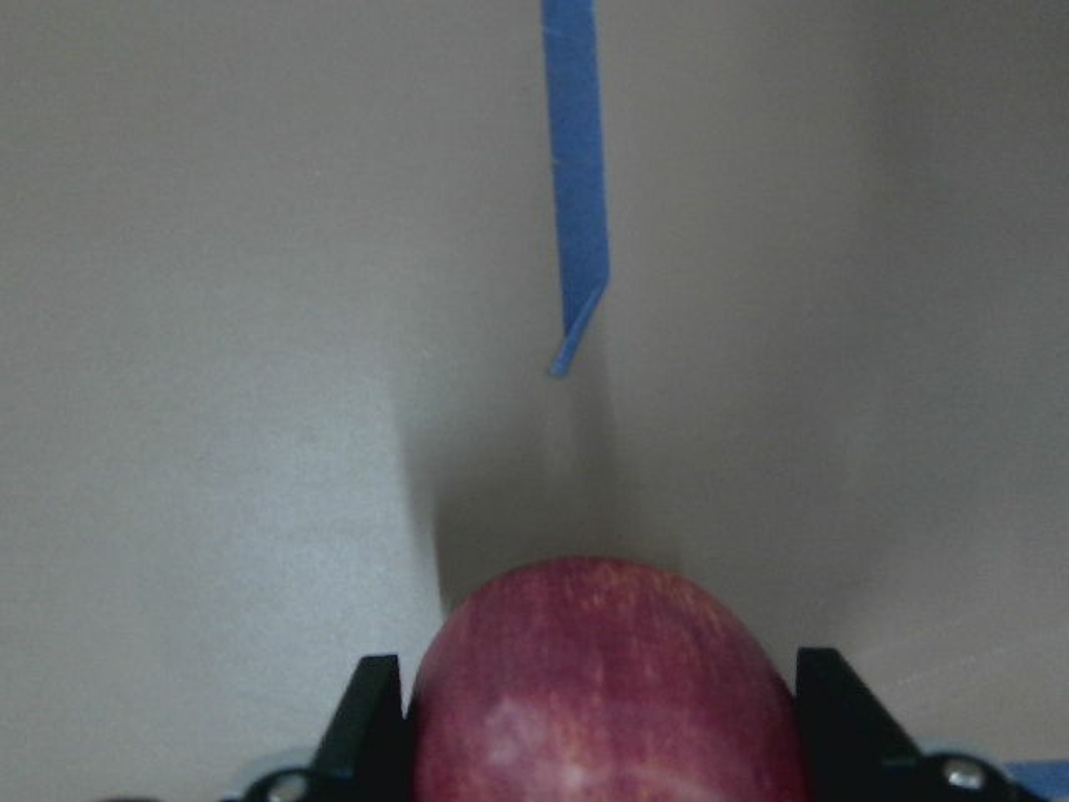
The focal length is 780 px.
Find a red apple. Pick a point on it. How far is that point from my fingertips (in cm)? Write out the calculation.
Where the fingertips would meet: pixel (595, 680), depth ≈ 16.0 cm
Red apple: pixel (588, 677), depth ≈ 11.9 cm
Forward = object depth − fingertip depth = 11.9 − 16.0 = -4.1 cm
Right of the fingertips ≈ -0.4 cm
Down from the fingertips ≈ -1.5 cm
Straight-line distance = √(forward² + right² + down²) = √((-4.1)² + (-0.4)² + (-1.5)²) = 4.4 cm
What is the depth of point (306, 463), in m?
0.163
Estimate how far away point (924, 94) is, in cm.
14.5
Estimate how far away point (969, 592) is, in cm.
16.2
